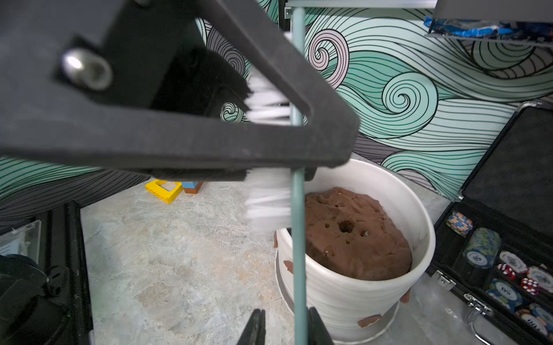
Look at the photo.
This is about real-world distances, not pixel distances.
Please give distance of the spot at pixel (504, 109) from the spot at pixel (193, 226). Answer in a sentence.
From the spot at pixel (504, 109) to the spot at pixel (193, 226) it is 27.2 inches.
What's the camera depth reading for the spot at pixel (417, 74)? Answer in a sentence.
The scene depth at the spot at pixel (417, 74) is 19.1 inches.
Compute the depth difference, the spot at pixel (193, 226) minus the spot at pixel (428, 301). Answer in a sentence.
Taking the spot at pixel (428, 301) as the reference, the spot at pixel (193, 226) is farther away by 3.8 inches.
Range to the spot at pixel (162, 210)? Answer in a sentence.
The spot at pixel (162, 210) has a depth from the camera of 17.4 inches.
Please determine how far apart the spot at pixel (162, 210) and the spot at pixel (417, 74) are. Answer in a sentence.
The straight-line distance between the spot at pixel (162, 210) and the spot at pixel (417, 74) is 27.2 inches.
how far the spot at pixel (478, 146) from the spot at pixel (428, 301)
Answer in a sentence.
The Euclidean distance from the spot at pixel (478, 146) to the spot at pixel (428, 301) measures 14.1 inches.
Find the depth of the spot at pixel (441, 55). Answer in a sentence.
The spot at pixel (441, 55) lies at roughly 17.3 inches from the camera.
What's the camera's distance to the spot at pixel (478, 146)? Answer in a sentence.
Seen from the camera, the spot at pixel (478, 146) lies at a depth of 17.6 inches.
